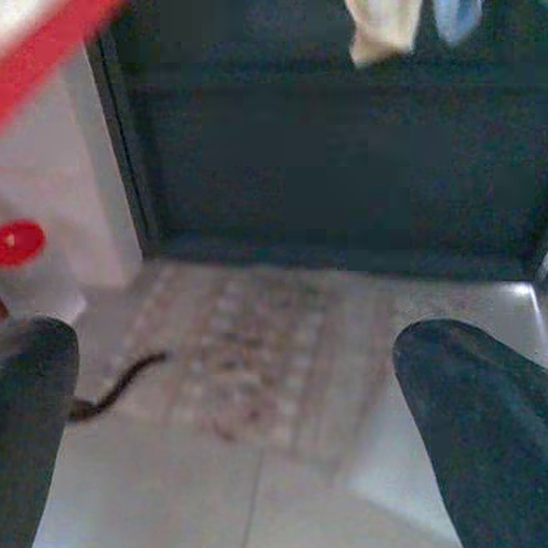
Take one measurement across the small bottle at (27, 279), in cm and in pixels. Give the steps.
Actual span ≈ 12.7 cm
Opposite edges: (0, 296), (62, 258)
Span in the image = √((62 − 0)² + (296 − 258)²) = 73 px
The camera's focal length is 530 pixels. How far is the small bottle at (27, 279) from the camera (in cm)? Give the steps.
Distance from the camera = focal length × actual span / span in the image = 530 × 12.7 / 73 = 92.2 cm
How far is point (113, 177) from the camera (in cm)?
92.2
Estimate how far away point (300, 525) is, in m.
0.722
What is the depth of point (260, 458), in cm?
78.9
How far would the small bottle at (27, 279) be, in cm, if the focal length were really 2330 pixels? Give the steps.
Distance from the camera = focal length × actual span / span in the image = 2330 × 12.7 / 73 = 405.4 cm
